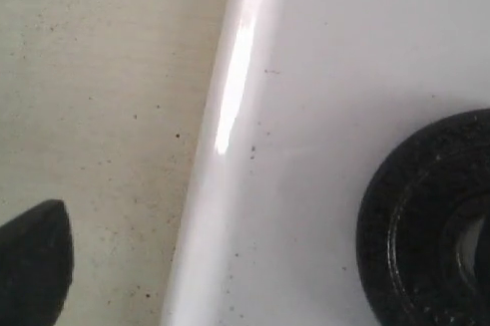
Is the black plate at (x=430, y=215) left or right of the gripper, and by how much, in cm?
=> 4.9 to the right
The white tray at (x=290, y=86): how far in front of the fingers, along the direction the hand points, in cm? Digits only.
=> 7.7
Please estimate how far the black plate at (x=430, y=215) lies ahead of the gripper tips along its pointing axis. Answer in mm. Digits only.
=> 32
